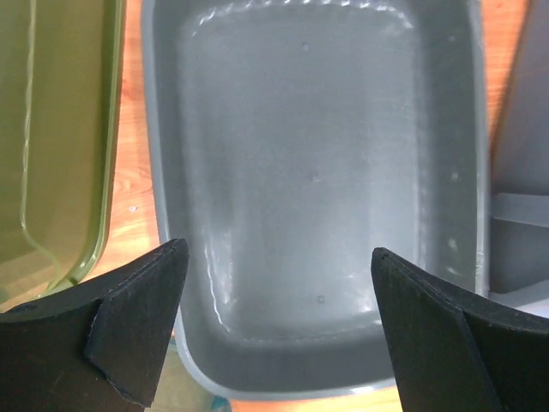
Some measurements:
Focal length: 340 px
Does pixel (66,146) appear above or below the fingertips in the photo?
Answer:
Above
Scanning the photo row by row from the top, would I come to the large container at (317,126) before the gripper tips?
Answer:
Yes
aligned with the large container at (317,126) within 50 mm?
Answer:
No
